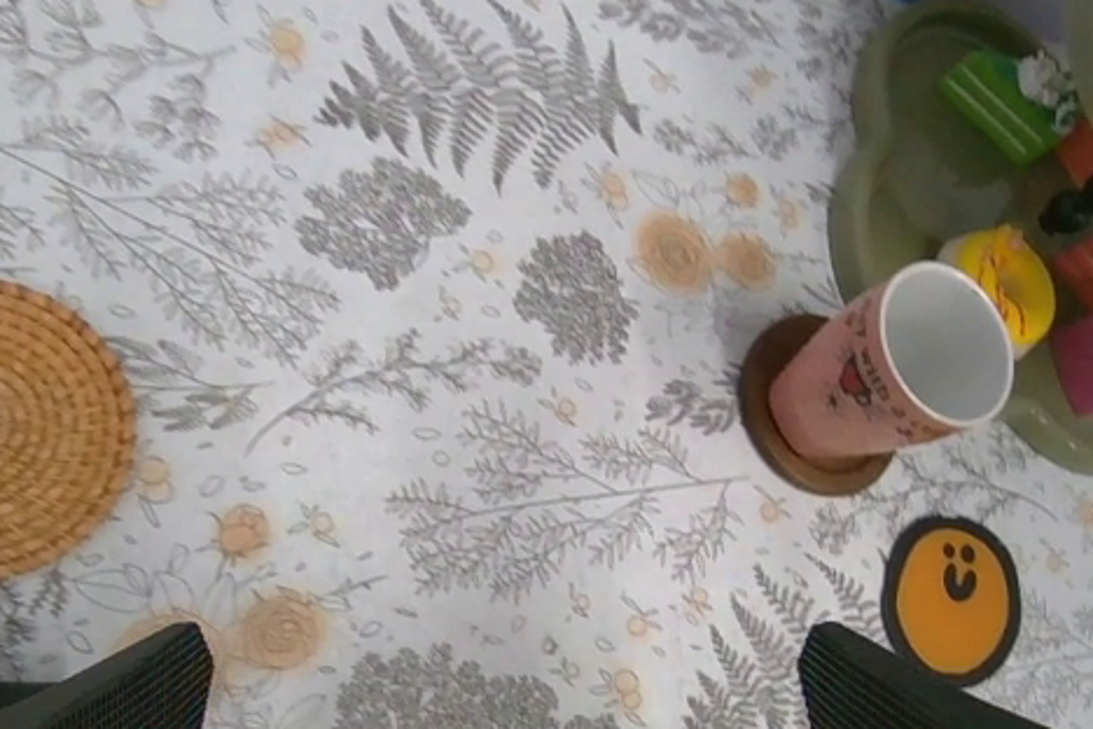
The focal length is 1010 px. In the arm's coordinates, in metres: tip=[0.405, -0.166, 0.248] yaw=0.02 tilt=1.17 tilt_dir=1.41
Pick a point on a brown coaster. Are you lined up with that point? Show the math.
Brown coaster: at (830, 480)
Where the gripper would land if it went straight down: (266, 716)
Offset right in the picture ≈ 0.249 m
Offset up in the picture ≈ 0.112 m
Picture right, in the arm's axes = (cos(yaw), sin(yaw)) = (cos(0.02), sin(0.02)) = (1.000, 0.020)
Picture up, in the arm's axes = (-sin(yaw), cos(yaw)) = (-0.020, 1.000)
Move = offset right × picture right + offset up × picture up = 0.249 × (1.000, 0.020) + 0.112 × (-0.020, 1.000) = (0.247, 0.117) m
Target = tip + move = (0.405, -0.166) + (0.247, 0.117) = (0.652, -0.049) m
Distance to move = √(0.247² + 0.117²) = 0.273 m
Lined up (within 0.02 m)? 0.273 ≥ 0.02, so no
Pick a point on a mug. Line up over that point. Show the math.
Mug: at (865, 363)
Where the gripper would land if it went straight down: (266, 716)
Offset right in the picture ≈ 0.206 m
Offset up in the picture ≈ 0.134 m
Picture right, in the arm's axes = (cos(yaw), sin(yaw)) = (cos(0.02), sin(0.02)) = (1.000, 0.020)
Picture up, in the arm's axes = (-sin(yaw), cos(yaw)) = (-0.020, 1.000)
Move = offset right × picture right + offset up × picture up = 0.206 × (1.000, 0.020) + 0.134 × (-0.020, 1.000) = (0.203, 0.138) m
Target = tip + move = (0.405, -0.166) + (0.203, 0.138) = (0.608, -0.028) m
Distance to move = √(0.203² + 0.138²) = 0.245 m
Lined up before the move (within 0.02 m)? 0.245 ≥ 0.02, so no
